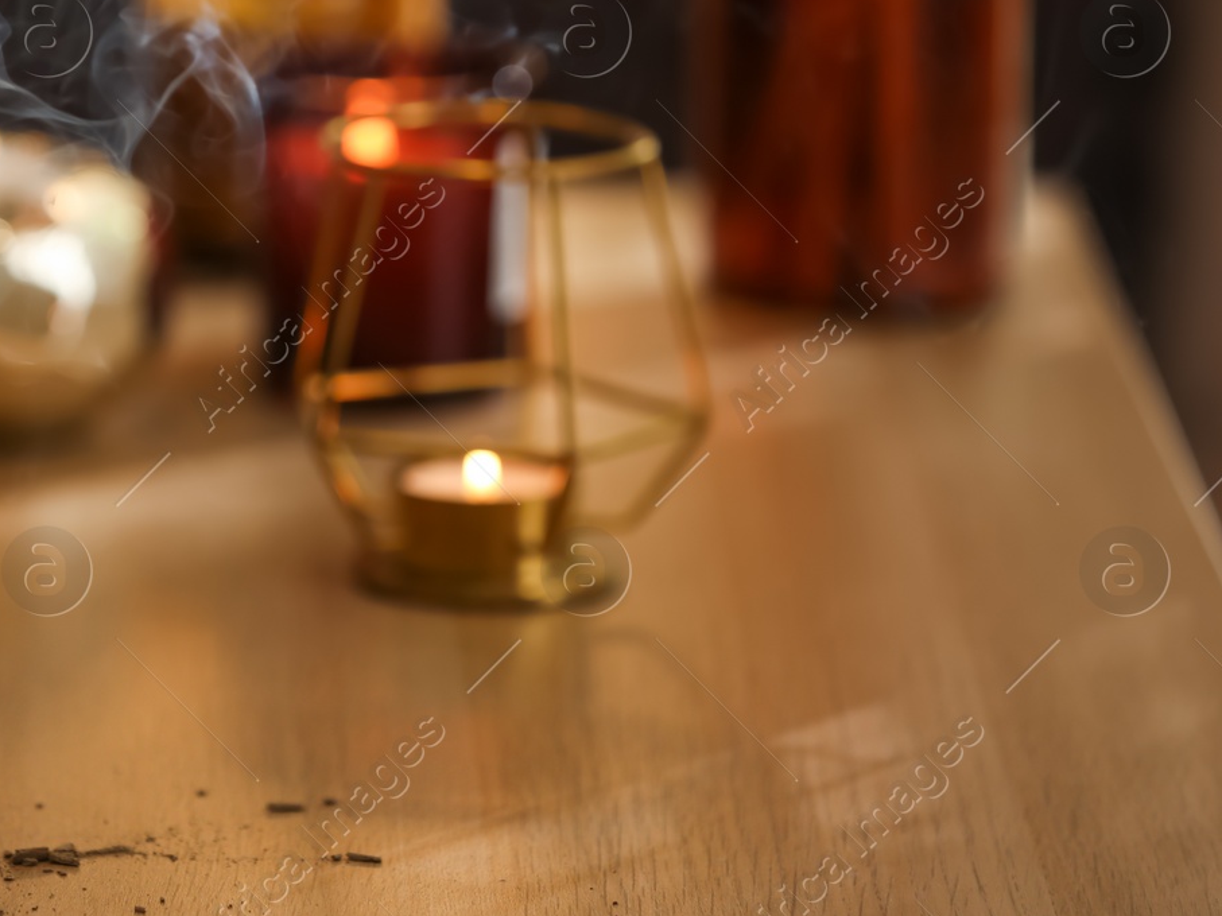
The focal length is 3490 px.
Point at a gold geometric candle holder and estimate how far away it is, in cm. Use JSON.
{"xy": [554, 358], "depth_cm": 113.3}
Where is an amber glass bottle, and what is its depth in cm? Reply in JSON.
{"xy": [861, 3], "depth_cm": 123.3}
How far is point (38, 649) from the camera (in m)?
0.960
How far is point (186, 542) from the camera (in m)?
1.042
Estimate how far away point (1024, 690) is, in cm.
94.4
